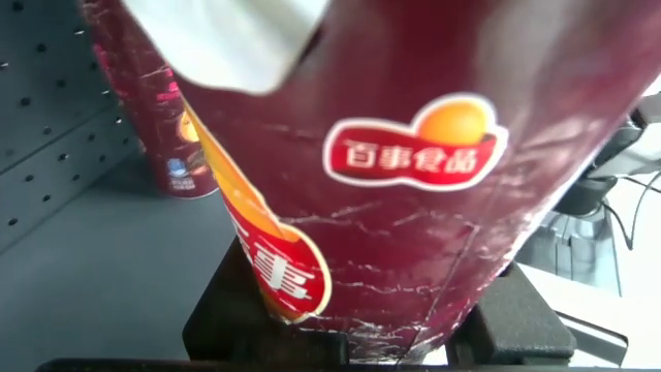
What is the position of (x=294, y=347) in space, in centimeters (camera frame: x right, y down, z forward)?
(-0.7, 3.1, 6.7)

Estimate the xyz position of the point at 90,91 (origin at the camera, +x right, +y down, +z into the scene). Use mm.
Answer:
(-172, -71, 241)

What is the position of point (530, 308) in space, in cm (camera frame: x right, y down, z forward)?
(4.3, 2.5, 7.2)

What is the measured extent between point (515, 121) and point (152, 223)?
0.937 feet

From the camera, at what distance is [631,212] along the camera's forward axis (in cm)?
51.9

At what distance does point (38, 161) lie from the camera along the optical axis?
9.01 inches

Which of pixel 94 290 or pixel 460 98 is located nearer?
pixel 460 98

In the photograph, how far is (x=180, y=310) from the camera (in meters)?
0.23

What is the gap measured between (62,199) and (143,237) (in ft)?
0.23

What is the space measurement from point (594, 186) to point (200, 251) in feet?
1.62

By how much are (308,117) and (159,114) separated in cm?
20.8

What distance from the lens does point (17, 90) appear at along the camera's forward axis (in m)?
0.20

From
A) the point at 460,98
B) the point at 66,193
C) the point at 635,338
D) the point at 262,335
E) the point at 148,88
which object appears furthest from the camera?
the point at 635,338

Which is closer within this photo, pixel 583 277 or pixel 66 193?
pixel 66 193

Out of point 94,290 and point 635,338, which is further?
point 635,338

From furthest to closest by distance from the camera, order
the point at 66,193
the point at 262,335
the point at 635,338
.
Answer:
1. the point at 635,338
2. the point at 66,193
3. the point at 262,335

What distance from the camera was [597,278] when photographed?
0.44 meters

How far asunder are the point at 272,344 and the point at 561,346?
0.06 meters

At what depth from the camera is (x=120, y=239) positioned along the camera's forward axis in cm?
25.6

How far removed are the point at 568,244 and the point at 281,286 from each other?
0.55 meters

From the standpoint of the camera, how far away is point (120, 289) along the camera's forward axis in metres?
0.23

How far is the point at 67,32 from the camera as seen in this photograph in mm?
210

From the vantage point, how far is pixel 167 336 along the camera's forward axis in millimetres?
221
